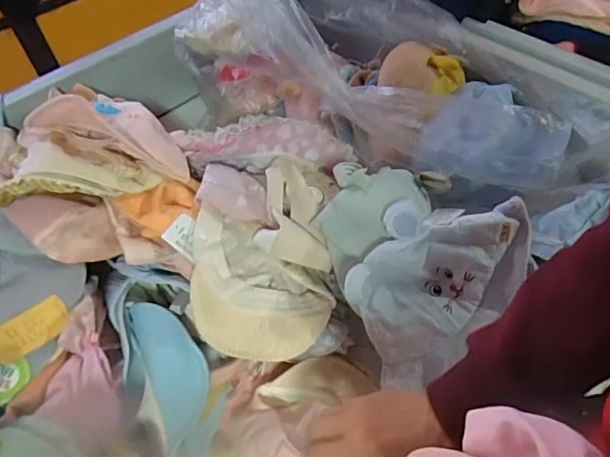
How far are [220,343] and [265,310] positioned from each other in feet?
0.18

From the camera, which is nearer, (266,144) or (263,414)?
(263,414)

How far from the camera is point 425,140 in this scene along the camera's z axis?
2.008ft

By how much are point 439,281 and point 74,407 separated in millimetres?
372

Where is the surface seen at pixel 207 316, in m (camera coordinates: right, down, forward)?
(-0.096, 0.086, 0.530)

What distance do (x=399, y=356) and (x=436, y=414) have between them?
153 mm

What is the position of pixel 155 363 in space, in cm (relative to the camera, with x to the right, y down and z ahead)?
(-15.5, 14.0, 56.7)

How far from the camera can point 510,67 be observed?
0.70 meters

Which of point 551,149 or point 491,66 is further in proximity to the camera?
point 491,66

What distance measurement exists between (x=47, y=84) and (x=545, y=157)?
0.72 metres

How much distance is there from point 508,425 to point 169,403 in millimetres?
383

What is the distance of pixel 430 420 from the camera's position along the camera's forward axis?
1.291 feet

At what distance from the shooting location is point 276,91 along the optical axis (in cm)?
75.5

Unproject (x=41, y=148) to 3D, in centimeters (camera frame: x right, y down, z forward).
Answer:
(-27.5, -8.8, 55.1)

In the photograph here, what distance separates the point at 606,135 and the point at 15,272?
0.66 meters

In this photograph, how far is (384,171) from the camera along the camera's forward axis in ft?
1.93

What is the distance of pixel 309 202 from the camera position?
2.006 ft

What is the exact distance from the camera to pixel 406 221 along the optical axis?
517mm

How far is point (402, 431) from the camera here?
0.40m

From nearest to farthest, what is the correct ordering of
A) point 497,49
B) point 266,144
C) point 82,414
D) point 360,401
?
point 360,401, point 82,414, point 266,144, point 497,49

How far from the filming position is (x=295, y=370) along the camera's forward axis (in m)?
0.58

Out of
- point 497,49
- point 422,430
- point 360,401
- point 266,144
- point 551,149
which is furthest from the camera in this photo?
point 497,49

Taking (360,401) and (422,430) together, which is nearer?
(422,430)
